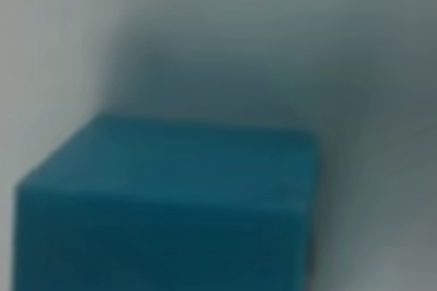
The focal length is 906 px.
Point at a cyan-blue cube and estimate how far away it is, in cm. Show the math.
Pixel: (161, 275)
Opposite edges: (14, 275), (306, 282)
Size in pixels = sqrt((306 - 14)**2 + (282 - 275)**2) = 292 px
True size ~ 3.9 cm
Depth = focal length * true size / size in pixels = 906 * 3.9 / 292 = 12.1 cm
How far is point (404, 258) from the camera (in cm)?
16.4
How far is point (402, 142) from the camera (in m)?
0.161
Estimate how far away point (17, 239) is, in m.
0.120
